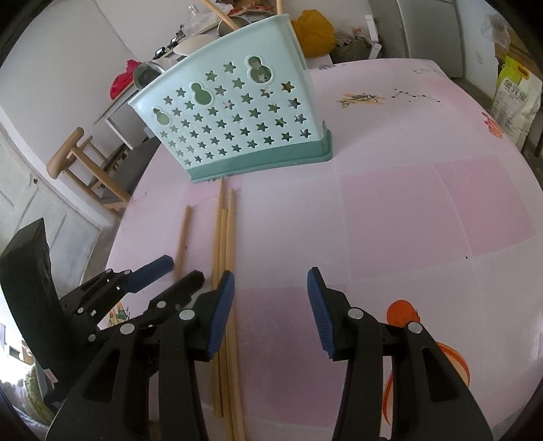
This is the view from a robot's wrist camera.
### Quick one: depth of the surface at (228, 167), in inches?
9.2 inches

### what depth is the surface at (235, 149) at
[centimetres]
21.0 centimetres

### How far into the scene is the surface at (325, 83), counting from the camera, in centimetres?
30.4 centimetres

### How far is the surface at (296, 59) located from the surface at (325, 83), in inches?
9.5 inches

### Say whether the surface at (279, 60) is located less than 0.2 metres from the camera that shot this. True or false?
true

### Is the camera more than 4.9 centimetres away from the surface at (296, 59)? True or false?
true

